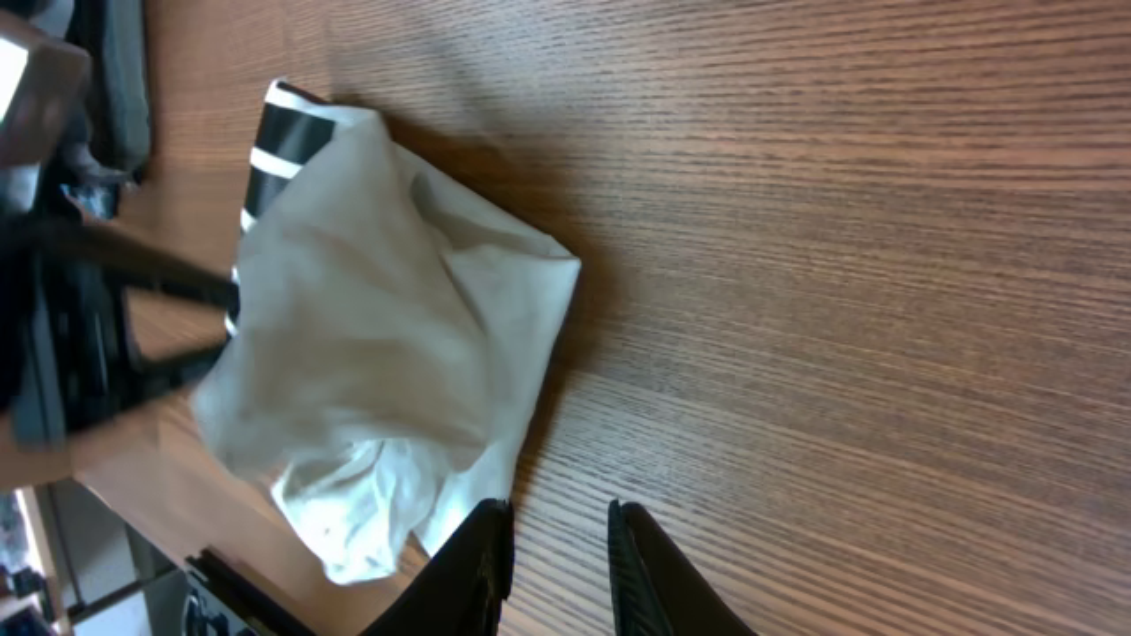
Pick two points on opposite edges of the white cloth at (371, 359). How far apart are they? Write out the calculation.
True size ≈ 13.4 cm
Opposite edges: (237, 266), (515, 460)
Apparent size = √((515 − 237)² + (460 − 266)²) = 339 px
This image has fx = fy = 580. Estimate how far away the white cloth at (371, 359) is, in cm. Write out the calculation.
Distance = focal length × true size ÷ apparent size = 580 × 13.4 ÷ 339 = 22.9 cm
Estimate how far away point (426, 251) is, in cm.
23.1
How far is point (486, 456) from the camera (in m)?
0.249
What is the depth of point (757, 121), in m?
0.181
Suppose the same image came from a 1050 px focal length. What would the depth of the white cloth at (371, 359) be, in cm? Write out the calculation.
Distance = focal length × true size ÷ apparent size = 1050 × 13.4 ÷ 339 = 41.5 cm
